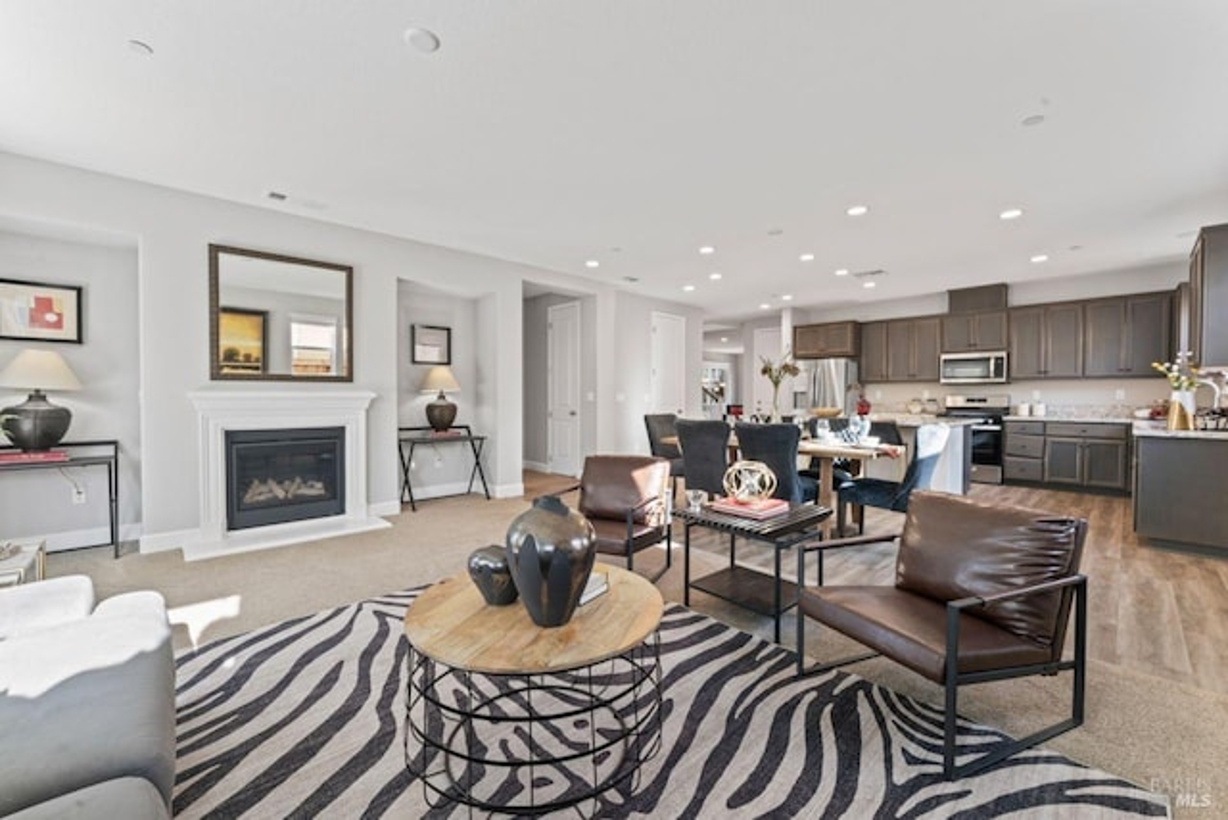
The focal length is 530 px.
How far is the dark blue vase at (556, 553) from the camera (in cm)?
161.1
